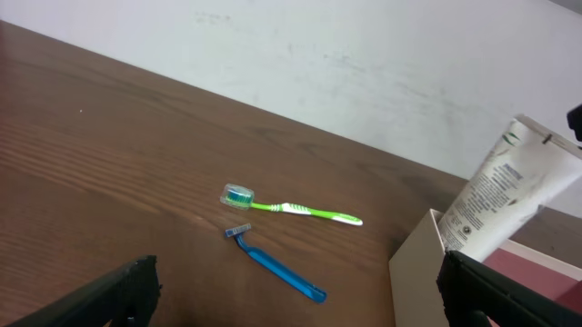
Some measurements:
[request] Suppose a fan blew on the white tube from the side that faces away from the centre of the picture. Which way would it get pushed, right or left?
[reply] Left
[request] Suppose the white tube gets nudged to the right in the picture; would it end up more centred?
[reply] No
